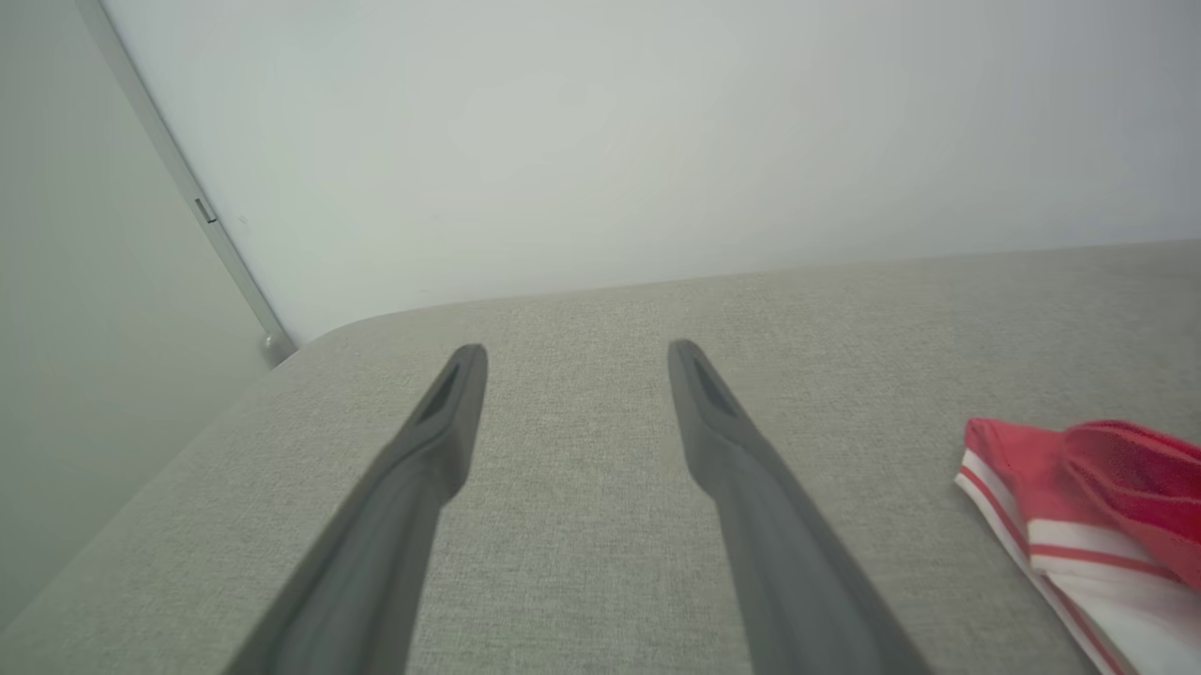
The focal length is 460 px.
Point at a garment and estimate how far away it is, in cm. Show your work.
Location: (1086, 490)
Endpoints: (1078, 427), (1078, 642)
Span in pixels = 642 - 427 = 215 px
True span ≈ 7.5 cm
Depth = focal length * true span / span in pixels = 460 * 7.5 / 215 = 16.0 cm
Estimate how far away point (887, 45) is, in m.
0.46
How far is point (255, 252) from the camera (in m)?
0.70
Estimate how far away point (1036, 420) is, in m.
0.22
